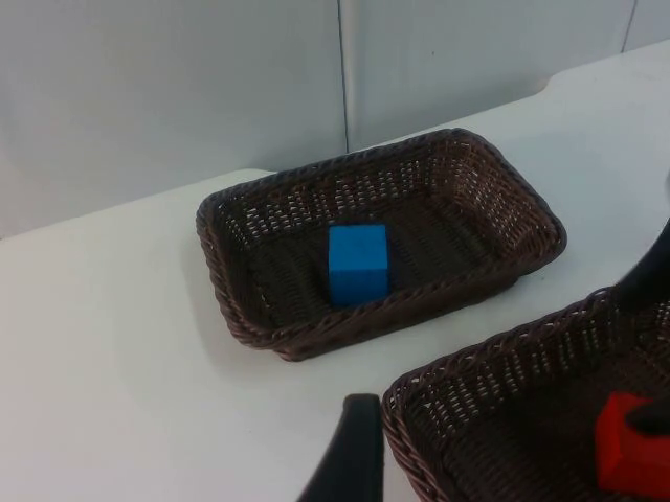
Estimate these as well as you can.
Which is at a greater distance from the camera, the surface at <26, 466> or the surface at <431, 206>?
the surface at <431, 206>
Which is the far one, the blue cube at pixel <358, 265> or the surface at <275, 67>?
the surface at <275, 67>
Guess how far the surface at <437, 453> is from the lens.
~46.6 cm
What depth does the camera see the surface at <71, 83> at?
~59.4 cm
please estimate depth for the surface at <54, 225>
~68.6 cm
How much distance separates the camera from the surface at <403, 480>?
~47.0 cm
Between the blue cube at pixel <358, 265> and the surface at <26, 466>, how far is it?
~29.9 cm
